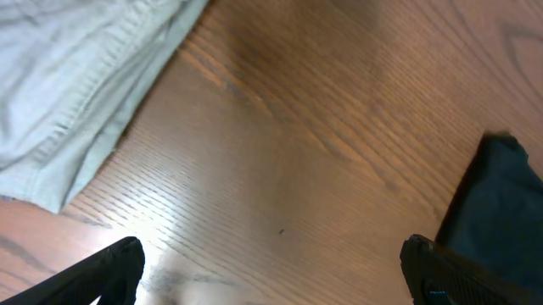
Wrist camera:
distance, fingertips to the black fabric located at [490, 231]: 39.7 cm.
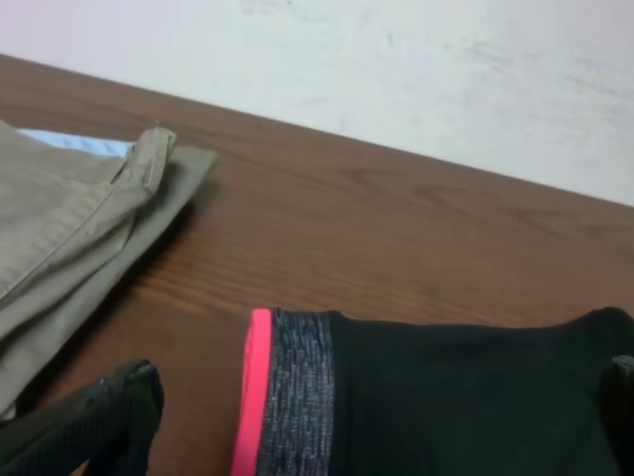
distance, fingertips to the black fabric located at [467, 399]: 22.6 cm.
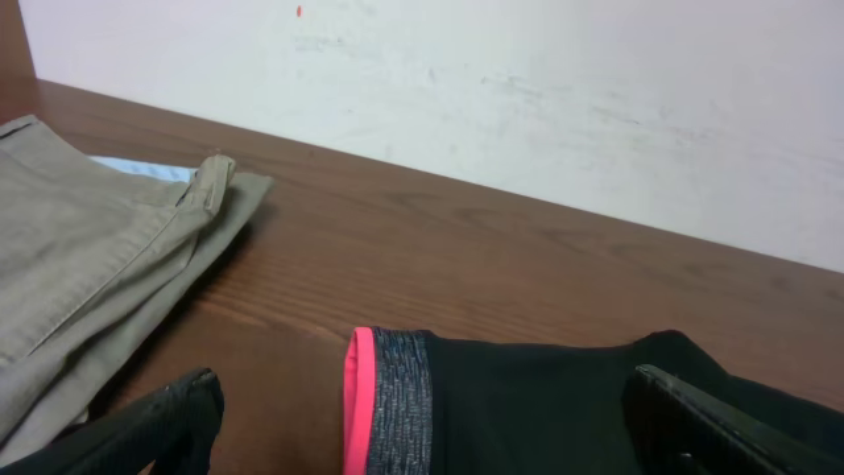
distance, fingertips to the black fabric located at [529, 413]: 21.2 cm.
